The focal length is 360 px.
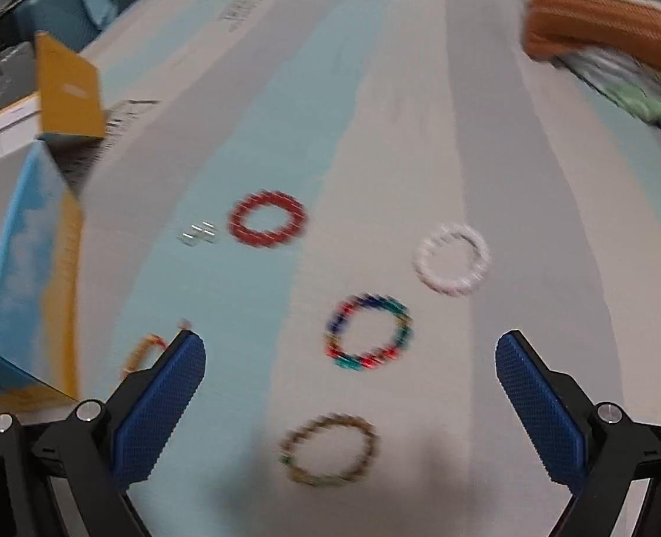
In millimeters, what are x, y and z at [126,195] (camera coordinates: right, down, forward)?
(-246, -81, 379)

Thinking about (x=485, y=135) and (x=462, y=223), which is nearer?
(x=462, y=223)

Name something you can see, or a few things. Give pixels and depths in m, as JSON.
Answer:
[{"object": "brown beads", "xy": [329, 449], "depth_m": 0.230}]

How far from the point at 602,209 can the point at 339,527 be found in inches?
17.09

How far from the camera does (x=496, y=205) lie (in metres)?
0.353

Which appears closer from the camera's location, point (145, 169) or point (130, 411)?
point (130, 411)

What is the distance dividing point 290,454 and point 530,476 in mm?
176

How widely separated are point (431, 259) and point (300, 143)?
0.221 m

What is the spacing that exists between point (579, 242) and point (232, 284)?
35.2 cm

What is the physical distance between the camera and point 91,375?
258 mm

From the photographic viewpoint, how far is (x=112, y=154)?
0.431 metres

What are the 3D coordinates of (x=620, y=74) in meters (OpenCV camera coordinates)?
(0.587, -0.383, 0.477)

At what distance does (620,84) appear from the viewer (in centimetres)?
49.3

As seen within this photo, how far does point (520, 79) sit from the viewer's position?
1.767ft

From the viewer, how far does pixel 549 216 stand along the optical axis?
34.2 cm

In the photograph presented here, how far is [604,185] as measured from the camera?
373mm

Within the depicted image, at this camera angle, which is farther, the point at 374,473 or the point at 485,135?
the point at 485,135

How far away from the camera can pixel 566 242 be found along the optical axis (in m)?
0.320
